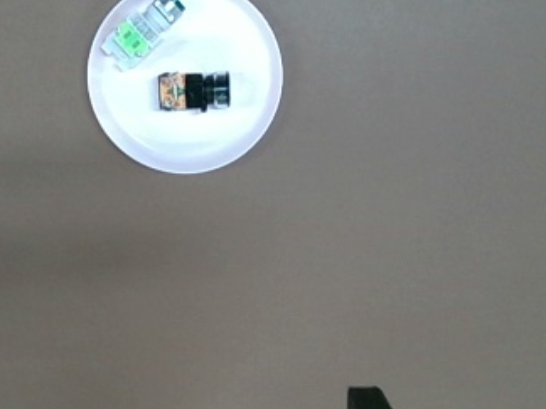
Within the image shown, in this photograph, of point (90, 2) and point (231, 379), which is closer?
point (90, 2)

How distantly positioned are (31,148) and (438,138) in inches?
15.82

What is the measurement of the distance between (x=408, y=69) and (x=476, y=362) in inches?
12.41

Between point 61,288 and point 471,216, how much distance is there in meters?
0.42

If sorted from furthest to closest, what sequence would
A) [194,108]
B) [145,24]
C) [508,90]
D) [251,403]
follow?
[251,403] → [508,90] → [194,108] → [145,24]

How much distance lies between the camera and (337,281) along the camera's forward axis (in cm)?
68.3

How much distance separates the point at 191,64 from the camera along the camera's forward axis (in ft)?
2.02

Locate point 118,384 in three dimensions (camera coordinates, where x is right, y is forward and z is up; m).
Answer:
(-0.163, 0.683, -0.189)

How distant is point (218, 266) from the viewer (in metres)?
0.67

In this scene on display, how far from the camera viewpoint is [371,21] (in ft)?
2.06

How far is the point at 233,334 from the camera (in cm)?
68.3

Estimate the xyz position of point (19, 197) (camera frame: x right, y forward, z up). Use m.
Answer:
(-0.254, 0.629, 0.006)

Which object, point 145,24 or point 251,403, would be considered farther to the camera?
point 251,403

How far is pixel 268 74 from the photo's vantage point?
0.62m

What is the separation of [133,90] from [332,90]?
193 mm

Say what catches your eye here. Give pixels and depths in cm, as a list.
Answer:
- orange switch (194, 93): 61.2 cm
- small green-and-white component (140, 36): 58.0 cm
- small pink plate (194, 145): 63.3 cm

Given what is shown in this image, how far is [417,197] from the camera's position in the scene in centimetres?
67.2

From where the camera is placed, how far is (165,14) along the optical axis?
58.1 cm
